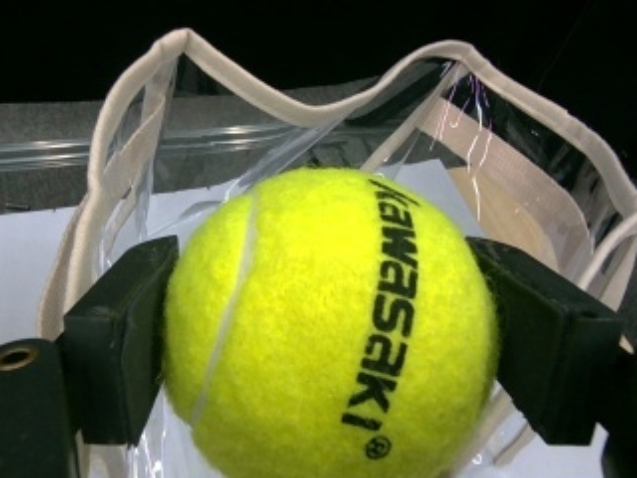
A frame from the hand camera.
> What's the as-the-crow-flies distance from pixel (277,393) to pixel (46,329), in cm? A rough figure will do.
10
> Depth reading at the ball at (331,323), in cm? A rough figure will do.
7
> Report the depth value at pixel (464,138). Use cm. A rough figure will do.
30
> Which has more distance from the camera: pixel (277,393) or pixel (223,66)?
pixel (223,66)
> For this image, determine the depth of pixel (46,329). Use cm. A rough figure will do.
13
